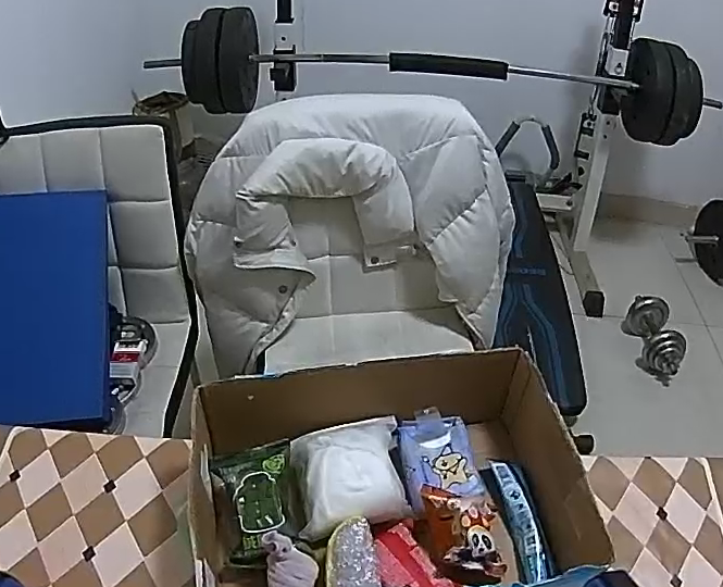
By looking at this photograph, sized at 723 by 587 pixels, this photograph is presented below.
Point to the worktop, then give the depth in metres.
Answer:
(98,522), 0.595 metres

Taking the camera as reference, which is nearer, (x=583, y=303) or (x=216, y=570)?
(x=216, y=570)

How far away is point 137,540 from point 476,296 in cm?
79.3

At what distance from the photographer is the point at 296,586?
1.633 ft

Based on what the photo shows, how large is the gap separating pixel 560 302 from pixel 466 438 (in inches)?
47.11

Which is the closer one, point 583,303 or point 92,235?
point 92,235

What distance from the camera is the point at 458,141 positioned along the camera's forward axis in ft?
3.703

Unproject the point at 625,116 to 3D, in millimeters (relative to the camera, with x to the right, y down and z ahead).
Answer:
(780, -534, 1822)

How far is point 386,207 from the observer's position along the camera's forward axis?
45.46 inches

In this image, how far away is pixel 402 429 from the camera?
64.5 cm

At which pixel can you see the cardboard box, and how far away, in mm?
(560, 467), 573 mm

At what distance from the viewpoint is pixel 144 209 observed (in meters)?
1.151

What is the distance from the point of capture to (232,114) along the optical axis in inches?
72.89

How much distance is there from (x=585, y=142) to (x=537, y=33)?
38.1cm

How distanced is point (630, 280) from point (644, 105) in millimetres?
615

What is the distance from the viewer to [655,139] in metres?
1.776

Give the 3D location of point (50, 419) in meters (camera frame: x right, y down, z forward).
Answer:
(-0.516, 0.201, 1.011)

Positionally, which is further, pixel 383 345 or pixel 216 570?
pixel 383 345

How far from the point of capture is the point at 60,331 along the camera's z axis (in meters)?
1.048
